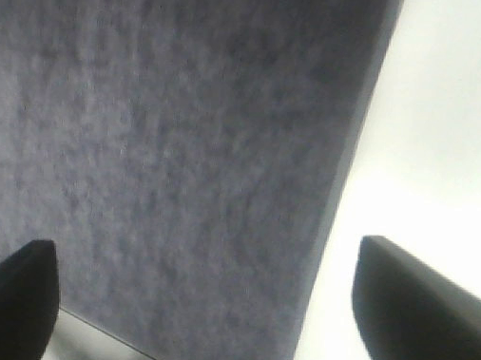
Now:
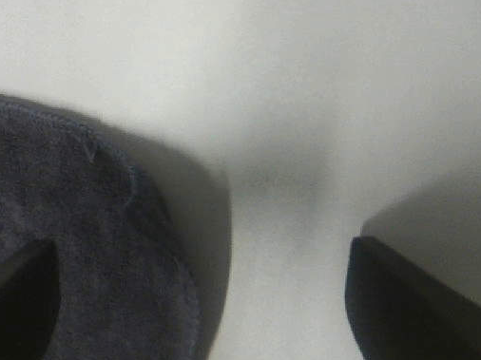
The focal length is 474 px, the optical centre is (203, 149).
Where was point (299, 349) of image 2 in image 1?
out of view
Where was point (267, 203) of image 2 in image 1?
out of view
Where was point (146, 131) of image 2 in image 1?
out of view
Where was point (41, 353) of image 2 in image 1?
on the gripper
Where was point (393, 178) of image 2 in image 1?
out of view
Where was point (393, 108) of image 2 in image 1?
out of view
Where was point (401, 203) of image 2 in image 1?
out of view
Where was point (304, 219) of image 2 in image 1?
out of view
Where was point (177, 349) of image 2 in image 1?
out of view
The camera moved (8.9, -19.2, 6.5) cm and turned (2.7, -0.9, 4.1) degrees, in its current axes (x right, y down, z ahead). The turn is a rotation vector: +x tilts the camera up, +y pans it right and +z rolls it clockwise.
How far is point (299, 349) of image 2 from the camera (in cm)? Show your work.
Match in image 1: out of view, so can't triangulate
Depth ≈ 13.9 cm
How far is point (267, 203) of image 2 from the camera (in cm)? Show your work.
Match in image 1: out of view, so can't triangulate
Depth ≈ 13.5 cm
